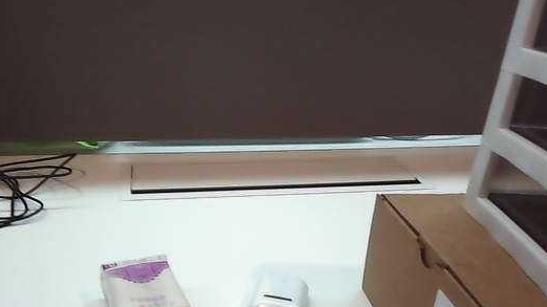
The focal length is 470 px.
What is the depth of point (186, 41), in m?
0.60
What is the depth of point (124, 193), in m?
0.55
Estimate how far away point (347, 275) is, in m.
0.42
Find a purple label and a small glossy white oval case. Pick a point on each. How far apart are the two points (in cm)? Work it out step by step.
Purple label: pixel (145, 302), depth ≈ 33.5 cm
Small glossy white oval case: pixel (279, 300), depth ≈ 34.9 cm
Offset across the image ≈ 9.6 cm
Depth offset = 34.9 - 33.5 = 1.4 cm
Total distance = √(offset across the image² + depth offset²) = √(9.6² + 1.4²) = 9.7 cm
